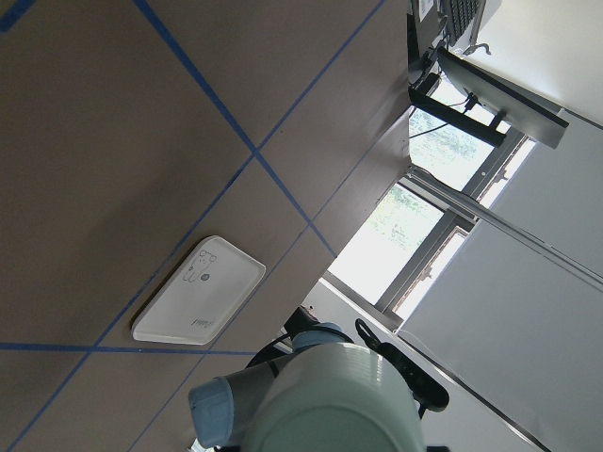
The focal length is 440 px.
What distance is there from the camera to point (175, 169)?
582 mm

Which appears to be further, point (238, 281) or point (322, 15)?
point (238, 281)

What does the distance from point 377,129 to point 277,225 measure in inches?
13.76

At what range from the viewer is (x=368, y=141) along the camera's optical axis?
105.6 centimetres

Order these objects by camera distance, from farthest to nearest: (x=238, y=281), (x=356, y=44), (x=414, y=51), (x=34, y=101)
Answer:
(x=414, y=51) > (x=238, y=281) > (x=356, y=44) > (x=34, y=101)

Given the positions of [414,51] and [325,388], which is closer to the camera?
[325,388]

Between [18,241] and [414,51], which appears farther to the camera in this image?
[414,51]

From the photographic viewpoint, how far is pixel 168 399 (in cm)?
103.0

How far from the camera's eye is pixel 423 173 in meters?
1.430

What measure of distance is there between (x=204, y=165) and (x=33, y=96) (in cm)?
26.2

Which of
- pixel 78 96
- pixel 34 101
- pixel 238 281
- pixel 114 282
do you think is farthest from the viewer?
pixel 238 281

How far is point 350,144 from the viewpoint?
0.974m

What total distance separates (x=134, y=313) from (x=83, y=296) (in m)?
0.132

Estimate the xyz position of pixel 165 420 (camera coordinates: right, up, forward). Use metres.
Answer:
(-0.339, -0.480, 1.087)

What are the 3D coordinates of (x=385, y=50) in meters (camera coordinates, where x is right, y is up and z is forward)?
(0.163, 0.344, 0.846)

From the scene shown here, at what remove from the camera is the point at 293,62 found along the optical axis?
64.2 cm

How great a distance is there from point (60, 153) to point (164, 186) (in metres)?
0.162

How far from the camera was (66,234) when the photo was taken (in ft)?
1.649

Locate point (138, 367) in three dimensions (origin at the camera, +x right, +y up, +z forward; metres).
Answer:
(-0.308, -0.264, 0.823)

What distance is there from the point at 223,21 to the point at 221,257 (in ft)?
1.434

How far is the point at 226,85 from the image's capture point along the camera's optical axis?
0.562m

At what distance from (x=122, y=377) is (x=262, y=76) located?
1.930ft

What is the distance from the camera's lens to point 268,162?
754 mm
